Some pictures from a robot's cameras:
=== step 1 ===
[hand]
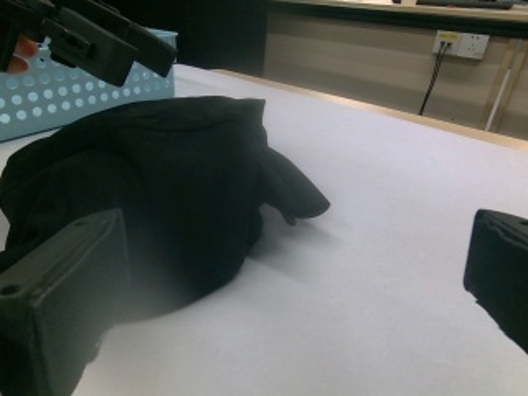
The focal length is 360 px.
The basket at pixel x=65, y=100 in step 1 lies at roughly 38.1 cm from the camera.
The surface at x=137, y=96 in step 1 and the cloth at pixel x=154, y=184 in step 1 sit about 30.3 cm from each other.
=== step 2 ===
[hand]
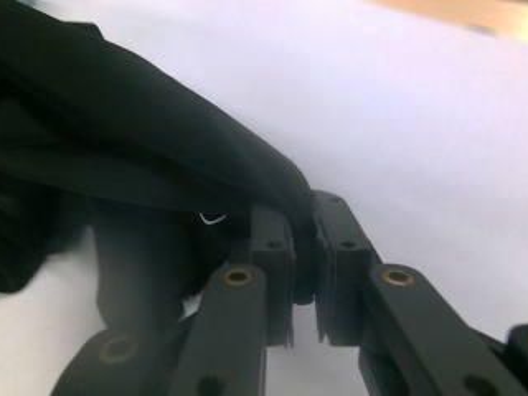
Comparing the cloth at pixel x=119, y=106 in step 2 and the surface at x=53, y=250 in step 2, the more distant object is the surface at x=53, y=250 in step 2.
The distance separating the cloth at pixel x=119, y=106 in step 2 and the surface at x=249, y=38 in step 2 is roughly 21.0 cm.
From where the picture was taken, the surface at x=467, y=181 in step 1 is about 31.9 cm away.
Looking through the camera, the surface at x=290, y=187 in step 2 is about 11.7 cm away.
